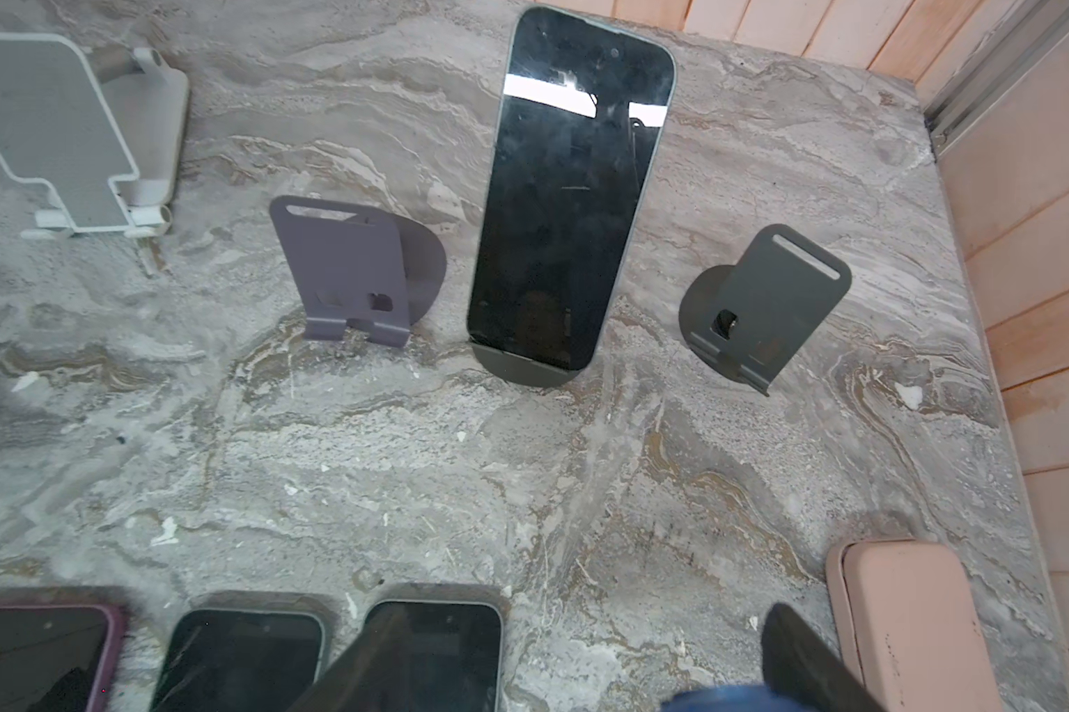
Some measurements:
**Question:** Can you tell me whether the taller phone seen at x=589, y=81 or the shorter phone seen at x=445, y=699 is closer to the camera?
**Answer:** the taller phone

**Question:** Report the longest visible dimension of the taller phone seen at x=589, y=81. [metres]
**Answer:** approx. 0.185 metres

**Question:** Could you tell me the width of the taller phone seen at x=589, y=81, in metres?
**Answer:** approx. 0.068 metres

